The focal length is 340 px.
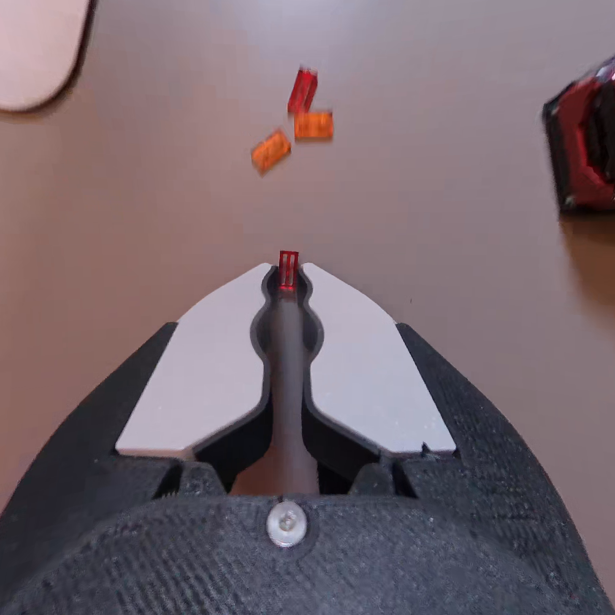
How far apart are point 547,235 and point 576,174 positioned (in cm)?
2.5

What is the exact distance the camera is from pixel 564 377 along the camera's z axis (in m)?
0.155

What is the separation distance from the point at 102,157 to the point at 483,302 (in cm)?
17.8

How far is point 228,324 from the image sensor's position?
94 mm

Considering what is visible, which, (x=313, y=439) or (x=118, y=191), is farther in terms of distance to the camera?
(x=118, y=191)

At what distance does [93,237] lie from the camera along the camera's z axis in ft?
0.480

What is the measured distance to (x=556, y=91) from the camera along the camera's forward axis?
0.139 metres

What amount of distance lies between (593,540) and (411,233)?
160 millimetres

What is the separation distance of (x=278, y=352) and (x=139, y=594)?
11.2 cm

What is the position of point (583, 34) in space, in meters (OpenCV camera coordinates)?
(0.108, -0.108, 0.136)

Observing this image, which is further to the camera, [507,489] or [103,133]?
[103,133]

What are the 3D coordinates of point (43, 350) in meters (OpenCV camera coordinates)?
(-0.124, 0.020, 0.153)

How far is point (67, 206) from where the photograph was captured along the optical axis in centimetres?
14.4

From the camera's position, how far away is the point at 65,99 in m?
0.138

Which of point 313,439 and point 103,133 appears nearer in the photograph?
point 313,439

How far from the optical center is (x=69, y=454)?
0.201 feet

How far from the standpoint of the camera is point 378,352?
8.8 centimetres

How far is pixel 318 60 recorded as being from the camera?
13.7 centimetres

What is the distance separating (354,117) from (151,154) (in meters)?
0.089

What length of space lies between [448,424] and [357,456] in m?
0.020

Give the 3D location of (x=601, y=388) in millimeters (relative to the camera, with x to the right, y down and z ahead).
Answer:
(125, 34, 156)
